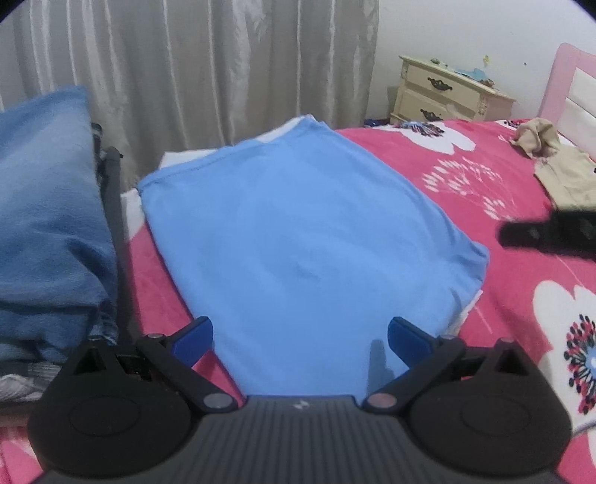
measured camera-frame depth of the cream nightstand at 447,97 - 1.052 m
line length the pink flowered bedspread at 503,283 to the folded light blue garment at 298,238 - 0.220 m
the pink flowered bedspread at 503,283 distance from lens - 0.236 m
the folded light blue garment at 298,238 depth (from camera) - 0.228 m
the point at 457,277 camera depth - 0.229 m
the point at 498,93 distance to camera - 0.850 m
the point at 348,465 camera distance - 0.040 m
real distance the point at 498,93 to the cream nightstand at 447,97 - 0.268 m
